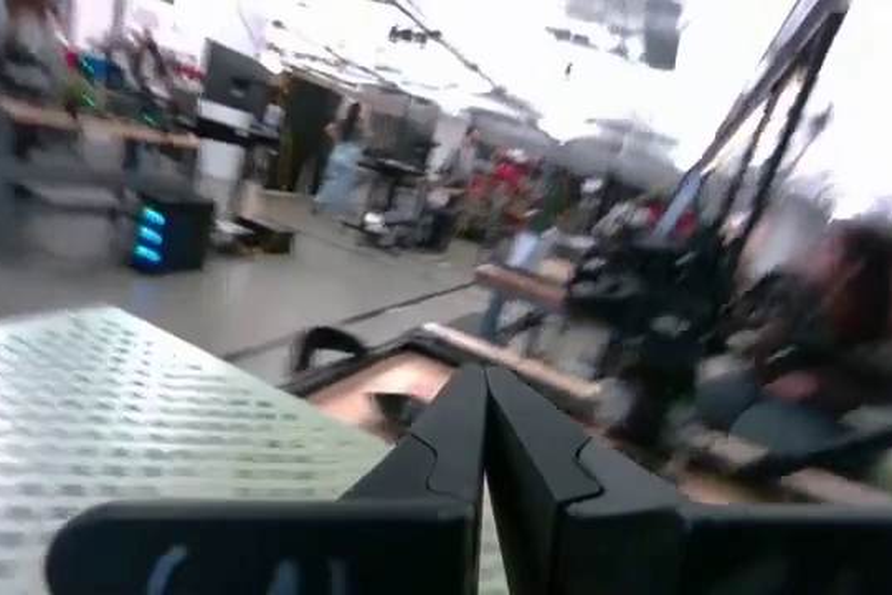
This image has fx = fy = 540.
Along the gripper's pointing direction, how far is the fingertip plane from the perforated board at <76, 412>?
Looks like 3.5 in.
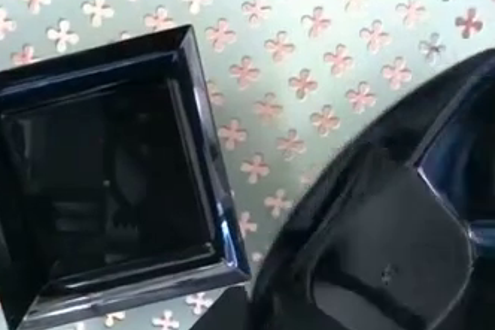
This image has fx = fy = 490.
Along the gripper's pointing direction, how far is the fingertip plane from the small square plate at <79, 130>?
Looks like 1.1 in.
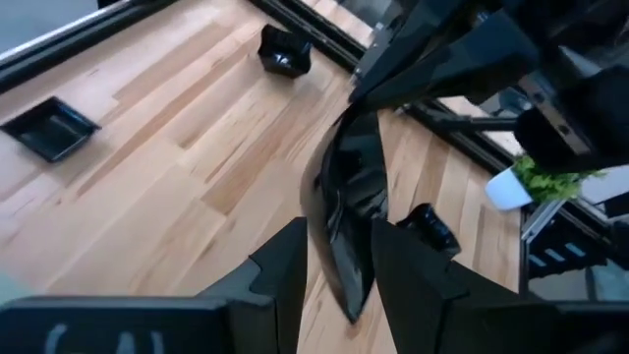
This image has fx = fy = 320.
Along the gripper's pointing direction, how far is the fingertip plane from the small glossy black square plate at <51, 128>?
Looks like 9.5 in.
